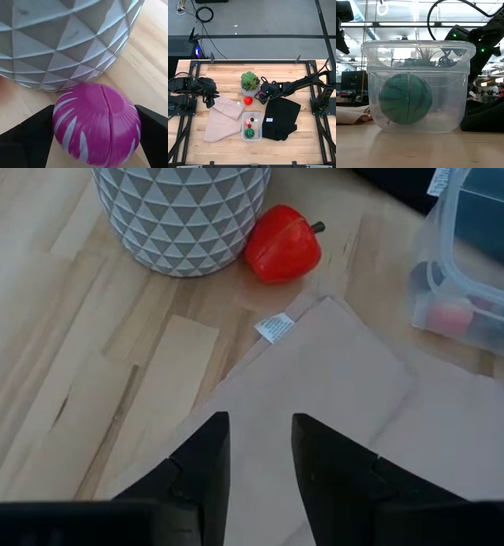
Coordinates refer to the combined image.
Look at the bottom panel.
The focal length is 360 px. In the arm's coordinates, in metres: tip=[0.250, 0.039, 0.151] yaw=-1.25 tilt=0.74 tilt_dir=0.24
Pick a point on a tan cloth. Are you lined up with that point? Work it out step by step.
Tan cloth: at (359, 411)
Spot straight below the gripper: (227, 481)
Offset right in the picture ≈ 0.101 m
Offset up in the picture ≈ 0.051 m
Picture right, in the arm's axes = (cos(yaw), sin(yaw)) = (cos(-1.25), sin(-1.25)) = (0.315, -0.949)
Picture up, in the arm's axes = (-sin(yaw), cos(yaw)) = (0.949, 0.315)
Move = offset right × picture right + offset up × picture up = 0.101 × (0.315, -0.949) + 0.051 × (0.949, 0.315) = (0.080, -0.080) m
Target = tip + move = (0.250, 0.039) + (0.080, -0.080) = (0.330, -0.041) m
Length of the move = √(0.080² + (-0.080)²) = 0.113 m
Lined up (within 0.02 m)? 0.113 ≥ 0.02, so no
